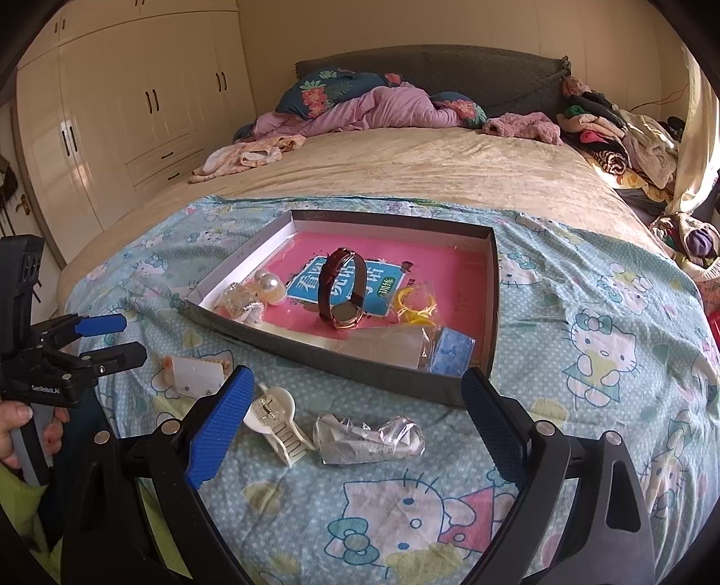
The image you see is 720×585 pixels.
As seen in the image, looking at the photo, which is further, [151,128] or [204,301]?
[151,128]

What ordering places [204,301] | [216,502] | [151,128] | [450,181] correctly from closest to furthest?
[216,502], [204,301], [450,181], [151,128]

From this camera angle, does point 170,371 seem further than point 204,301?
No

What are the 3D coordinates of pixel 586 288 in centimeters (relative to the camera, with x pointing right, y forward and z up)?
(28.0, 25.3, 0.9)

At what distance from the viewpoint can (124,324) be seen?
0.699 ft

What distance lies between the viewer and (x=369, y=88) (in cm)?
125.6

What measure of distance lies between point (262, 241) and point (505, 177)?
23.14 inches

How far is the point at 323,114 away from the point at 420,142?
69.5 cm

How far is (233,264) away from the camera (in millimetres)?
328

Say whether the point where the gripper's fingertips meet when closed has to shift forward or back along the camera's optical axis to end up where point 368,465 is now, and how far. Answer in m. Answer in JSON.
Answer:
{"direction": "forward", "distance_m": 0.041}

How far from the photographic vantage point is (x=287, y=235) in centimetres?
41.4

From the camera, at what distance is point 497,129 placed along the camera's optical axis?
1.028 m

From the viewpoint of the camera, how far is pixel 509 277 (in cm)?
28.9

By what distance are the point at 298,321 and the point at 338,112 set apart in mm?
1447

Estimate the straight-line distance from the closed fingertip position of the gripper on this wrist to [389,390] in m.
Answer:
0.090

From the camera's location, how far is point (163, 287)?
1.122 ft

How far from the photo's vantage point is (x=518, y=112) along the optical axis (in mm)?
1310

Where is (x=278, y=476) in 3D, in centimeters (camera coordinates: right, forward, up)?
(-5.8, 16.6, -13.4)

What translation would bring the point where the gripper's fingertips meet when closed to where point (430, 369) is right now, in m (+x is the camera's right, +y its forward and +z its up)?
(0.049, 0.051, -0.014)

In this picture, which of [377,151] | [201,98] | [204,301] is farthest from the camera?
[201,98]

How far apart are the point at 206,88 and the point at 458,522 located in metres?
3.021

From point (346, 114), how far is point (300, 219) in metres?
1.243

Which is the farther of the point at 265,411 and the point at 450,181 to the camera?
the point at 450,181

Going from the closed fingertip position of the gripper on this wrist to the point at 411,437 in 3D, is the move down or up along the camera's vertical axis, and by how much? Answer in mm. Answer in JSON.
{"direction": "down", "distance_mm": 59}

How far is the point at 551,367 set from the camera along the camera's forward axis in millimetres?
189

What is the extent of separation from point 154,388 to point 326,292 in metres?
0.219

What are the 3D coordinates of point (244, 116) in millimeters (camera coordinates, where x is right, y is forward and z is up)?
(-1203, 2309, 1897)
